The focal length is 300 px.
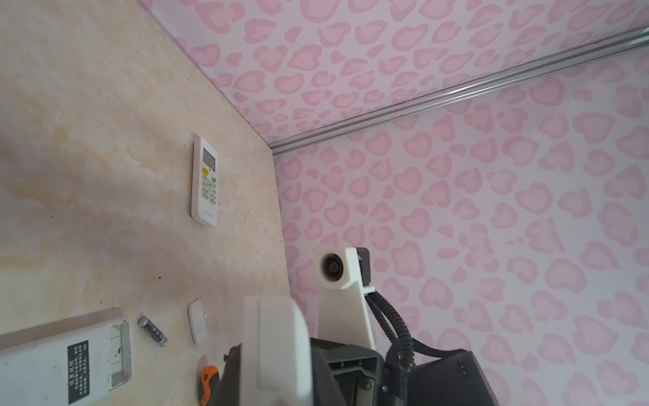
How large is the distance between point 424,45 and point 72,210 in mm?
710

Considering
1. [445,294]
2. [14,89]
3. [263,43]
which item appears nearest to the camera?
[14,89]

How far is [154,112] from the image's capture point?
377mm

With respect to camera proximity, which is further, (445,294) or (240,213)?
(445,294)

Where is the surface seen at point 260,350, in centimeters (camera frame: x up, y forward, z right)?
(-3.0, 6.7, -1.5)

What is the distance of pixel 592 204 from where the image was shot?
0.794 metres

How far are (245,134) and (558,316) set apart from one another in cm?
79.2

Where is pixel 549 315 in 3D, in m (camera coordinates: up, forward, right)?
(-0.229, 0.770, 0.483)

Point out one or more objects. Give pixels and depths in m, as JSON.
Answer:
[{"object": "small white cover", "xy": [197, 321], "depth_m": 0.386}, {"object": "white remote", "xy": [35, 387], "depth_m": 0.177}]

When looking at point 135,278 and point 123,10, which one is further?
point 123,10

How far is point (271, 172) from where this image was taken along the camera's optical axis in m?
0.842

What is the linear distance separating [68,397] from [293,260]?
2.277 ft

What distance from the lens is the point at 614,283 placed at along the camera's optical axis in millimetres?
760

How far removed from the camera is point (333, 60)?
663mm

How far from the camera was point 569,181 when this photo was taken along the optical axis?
0.809 m

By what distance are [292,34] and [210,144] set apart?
25.3 centimetres

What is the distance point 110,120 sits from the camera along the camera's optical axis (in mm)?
301

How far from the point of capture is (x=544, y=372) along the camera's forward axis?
0.750 metres
